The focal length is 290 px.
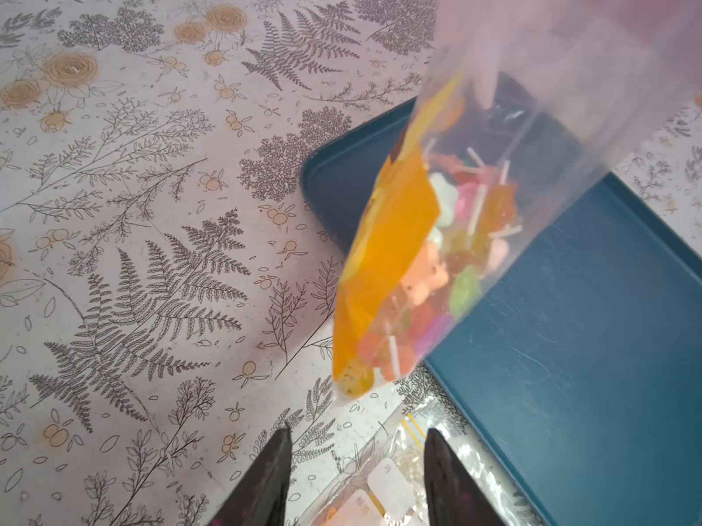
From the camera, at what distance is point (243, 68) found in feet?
0.95

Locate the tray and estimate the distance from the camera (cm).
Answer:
[610,364], 21.8 cm

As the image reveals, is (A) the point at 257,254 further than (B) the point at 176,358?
Yes

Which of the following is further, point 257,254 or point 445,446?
point 257,254

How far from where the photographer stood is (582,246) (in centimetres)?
25.2

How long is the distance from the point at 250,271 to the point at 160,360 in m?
0.07

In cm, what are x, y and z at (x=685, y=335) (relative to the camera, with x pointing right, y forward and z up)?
(28.2, 23.5, -5.7)

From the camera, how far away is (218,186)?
0.786 feet

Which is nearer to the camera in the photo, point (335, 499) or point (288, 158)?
point (335, 499)

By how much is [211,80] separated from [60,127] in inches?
4.78

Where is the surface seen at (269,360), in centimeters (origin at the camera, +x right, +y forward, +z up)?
(-5.4, 19.6, -6.1)

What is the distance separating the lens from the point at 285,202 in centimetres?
24.1

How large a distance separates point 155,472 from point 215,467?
33 millimetres

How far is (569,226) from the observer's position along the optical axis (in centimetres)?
25.7

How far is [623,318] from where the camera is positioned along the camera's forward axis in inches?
9.17

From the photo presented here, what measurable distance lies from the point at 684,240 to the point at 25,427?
20.93 inches

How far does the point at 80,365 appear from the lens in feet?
0.60

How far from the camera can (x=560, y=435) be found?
0.20m
